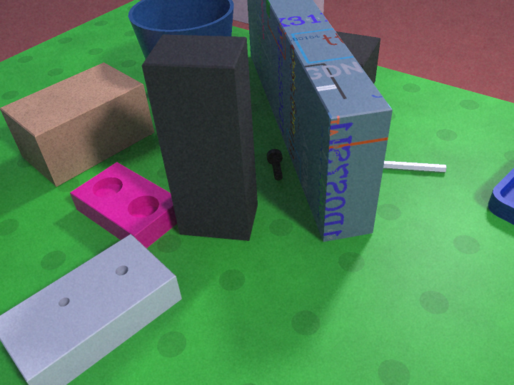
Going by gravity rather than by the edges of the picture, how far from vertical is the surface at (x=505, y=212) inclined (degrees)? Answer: 0
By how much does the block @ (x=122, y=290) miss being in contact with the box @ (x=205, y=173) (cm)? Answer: 2.9
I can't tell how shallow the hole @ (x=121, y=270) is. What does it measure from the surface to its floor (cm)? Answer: 0.7
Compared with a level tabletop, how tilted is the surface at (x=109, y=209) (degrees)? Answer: 0
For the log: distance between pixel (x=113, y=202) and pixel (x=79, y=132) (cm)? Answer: 6.7
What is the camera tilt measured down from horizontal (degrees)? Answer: 42
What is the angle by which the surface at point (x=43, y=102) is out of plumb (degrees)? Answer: 90
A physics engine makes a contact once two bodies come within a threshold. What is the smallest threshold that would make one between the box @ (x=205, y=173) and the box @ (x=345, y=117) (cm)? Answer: 3.3
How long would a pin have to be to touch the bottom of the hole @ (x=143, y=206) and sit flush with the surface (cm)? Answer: 1.0
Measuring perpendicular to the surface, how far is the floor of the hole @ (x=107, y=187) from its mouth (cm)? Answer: 0.6
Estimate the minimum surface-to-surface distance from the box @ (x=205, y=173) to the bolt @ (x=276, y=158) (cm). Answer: 2.5
